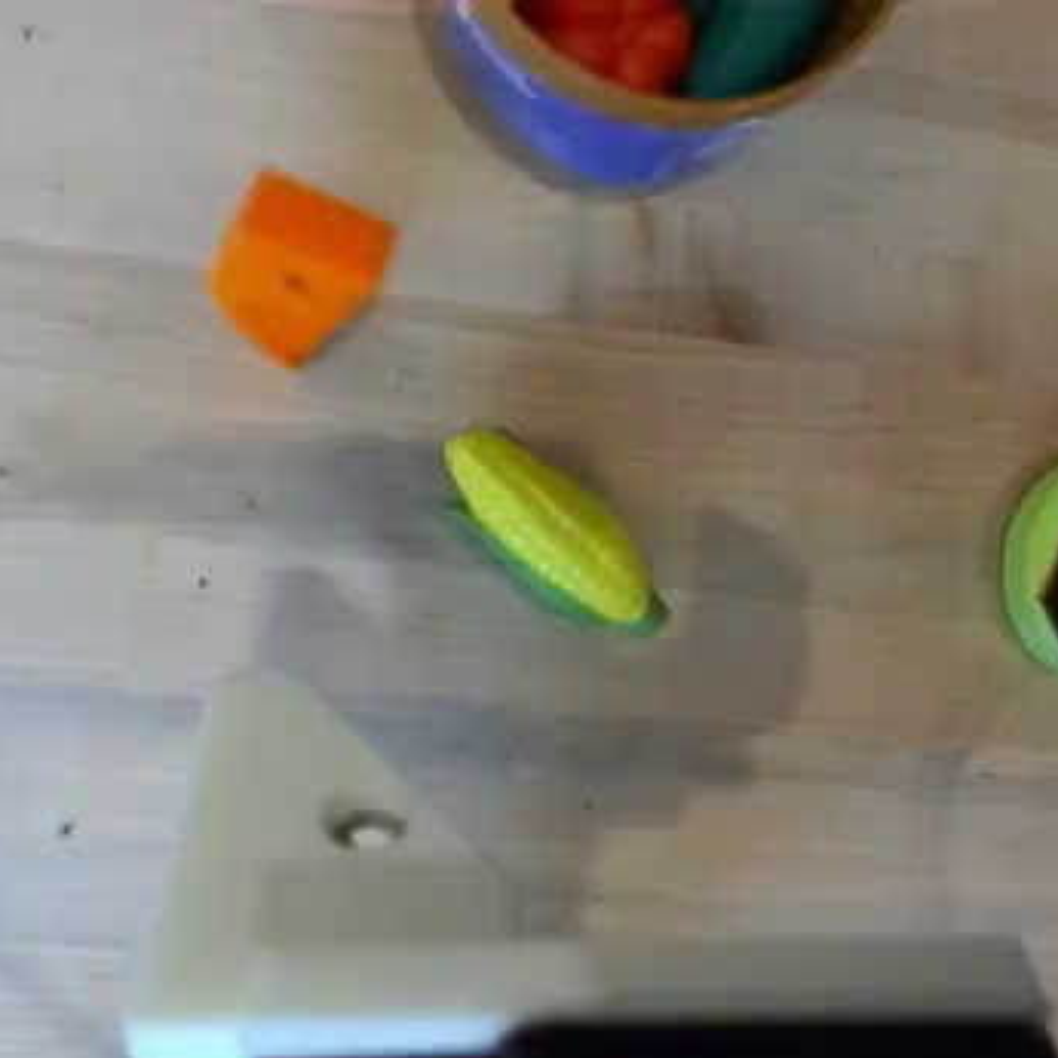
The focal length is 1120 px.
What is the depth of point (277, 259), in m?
0.42
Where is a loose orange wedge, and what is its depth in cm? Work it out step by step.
Position in the image: (302, 265)
Endpoints: (259, 347), (334, 196)
Span in pixels = √((334 − 259)² + (347 − 196)²) = 169 px
True span ≈ 6.7 cm
Depth = focal length × true span / span in pixels = 1120 × 6.7 / 169 = 44.4 cm
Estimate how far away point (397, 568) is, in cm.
46.4
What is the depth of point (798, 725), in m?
0.49
